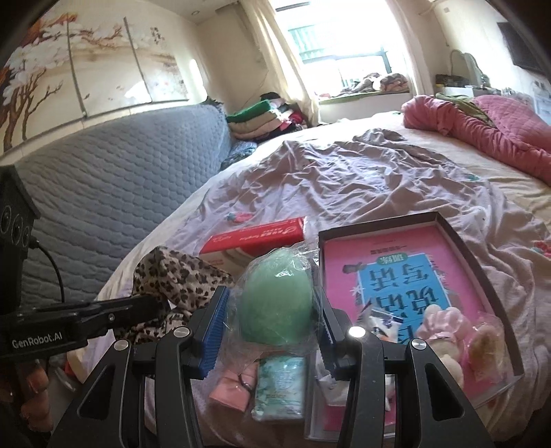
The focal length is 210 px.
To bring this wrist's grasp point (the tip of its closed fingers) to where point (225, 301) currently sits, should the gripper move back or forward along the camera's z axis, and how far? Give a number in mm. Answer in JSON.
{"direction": "back", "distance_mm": 24}

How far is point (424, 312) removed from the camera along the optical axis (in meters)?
0.191

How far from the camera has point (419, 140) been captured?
688 millimetres

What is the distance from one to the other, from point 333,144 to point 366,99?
7.424 ft

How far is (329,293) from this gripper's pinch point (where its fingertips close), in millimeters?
168

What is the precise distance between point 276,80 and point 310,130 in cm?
136.6

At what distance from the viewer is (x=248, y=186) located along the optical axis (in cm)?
72.0

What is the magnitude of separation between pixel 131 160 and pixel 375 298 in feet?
3.223

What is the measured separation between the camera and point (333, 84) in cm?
268.8

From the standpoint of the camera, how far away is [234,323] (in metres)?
0.103

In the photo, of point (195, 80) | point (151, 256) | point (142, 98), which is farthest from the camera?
point (195, 80)

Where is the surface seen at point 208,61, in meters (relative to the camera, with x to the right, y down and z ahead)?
(-0.841, -2.343, 2.049)

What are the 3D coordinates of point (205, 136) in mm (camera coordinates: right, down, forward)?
(-467, -706, 1346)

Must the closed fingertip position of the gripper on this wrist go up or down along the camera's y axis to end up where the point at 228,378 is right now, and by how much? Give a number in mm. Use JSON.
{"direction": "down", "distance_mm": 123}

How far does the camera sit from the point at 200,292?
147 mm

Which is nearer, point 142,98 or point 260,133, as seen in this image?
point 142,98

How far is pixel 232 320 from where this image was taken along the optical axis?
0.340 feet

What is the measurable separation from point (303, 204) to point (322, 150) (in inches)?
16.26

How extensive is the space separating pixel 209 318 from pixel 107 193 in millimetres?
803

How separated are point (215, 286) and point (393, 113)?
2257 mm

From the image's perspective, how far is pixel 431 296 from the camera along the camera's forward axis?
201 mm

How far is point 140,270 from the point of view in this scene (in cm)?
14.6

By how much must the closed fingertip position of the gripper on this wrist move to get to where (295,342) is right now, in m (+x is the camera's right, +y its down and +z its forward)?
(0.010, 0.012, -0.040)

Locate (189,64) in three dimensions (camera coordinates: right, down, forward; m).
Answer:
(-0.876, -1.838, 1.608)

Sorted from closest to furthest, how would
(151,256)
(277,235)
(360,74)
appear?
(151,256) < (277,235) < (360,74)

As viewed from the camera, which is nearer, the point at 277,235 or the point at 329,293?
the point at 329,293

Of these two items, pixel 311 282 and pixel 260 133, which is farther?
pixel 260 133
